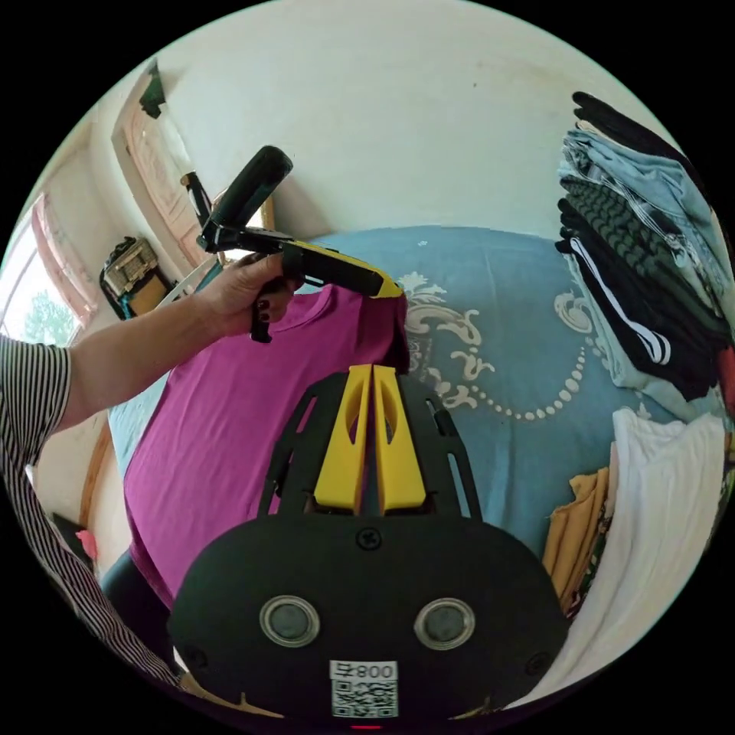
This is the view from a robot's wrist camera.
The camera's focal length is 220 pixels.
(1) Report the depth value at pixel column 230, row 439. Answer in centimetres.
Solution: About 28.1 centimetres from the camera.
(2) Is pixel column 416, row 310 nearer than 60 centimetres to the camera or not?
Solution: yes
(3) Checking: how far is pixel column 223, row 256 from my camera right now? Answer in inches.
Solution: Close to 31.0 inches.
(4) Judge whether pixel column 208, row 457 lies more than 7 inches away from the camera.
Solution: yes
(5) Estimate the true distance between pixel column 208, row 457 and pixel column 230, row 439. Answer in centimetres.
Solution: Roughly 5.6 centimetres in a straight line.
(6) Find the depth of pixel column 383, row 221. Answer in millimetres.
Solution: It's roughly 603 millimetres from the lens.
